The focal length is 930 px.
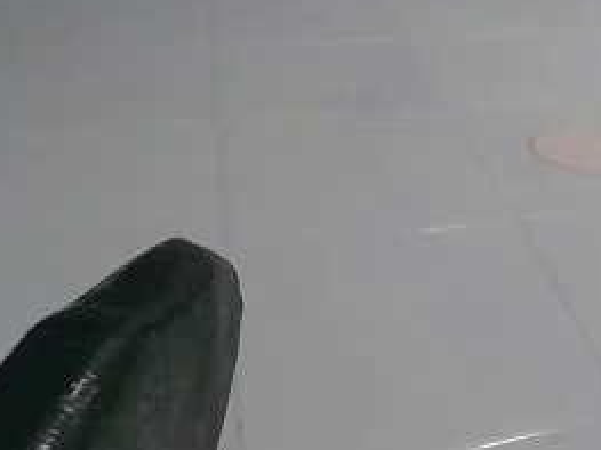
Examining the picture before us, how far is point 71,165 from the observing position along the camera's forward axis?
0.378 metres

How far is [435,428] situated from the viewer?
0.242m

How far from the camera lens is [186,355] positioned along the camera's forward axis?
8.6 cm

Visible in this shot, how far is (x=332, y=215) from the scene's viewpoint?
34.6cm

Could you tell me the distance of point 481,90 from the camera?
474 mm

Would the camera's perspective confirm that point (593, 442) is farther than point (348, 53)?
No

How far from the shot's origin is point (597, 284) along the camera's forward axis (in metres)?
0.306

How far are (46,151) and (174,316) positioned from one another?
1.044 ft

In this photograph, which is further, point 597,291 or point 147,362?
point 597,291

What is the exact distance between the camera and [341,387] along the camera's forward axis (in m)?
0.256

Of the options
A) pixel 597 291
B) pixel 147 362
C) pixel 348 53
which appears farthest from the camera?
pixel 348 53

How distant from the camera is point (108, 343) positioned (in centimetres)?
7.5

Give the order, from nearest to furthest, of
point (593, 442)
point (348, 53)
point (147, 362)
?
point (147, 362) → point (593, 442) → point (348, 53)

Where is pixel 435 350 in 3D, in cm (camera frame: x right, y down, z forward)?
(4.0, 3.7, 27.2)

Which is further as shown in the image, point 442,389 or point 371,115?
point 371,115

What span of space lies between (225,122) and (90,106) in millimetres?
60

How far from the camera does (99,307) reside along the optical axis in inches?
3.23

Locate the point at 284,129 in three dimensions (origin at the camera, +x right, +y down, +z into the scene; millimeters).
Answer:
(-6, -42, 418)

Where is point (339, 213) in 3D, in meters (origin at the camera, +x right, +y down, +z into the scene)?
(0.015, -0.004, 0.348)

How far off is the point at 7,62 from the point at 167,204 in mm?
174

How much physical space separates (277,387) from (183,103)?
212 millimetres

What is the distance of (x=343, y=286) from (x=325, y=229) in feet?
0.129

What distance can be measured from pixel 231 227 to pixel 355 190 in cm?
5.5
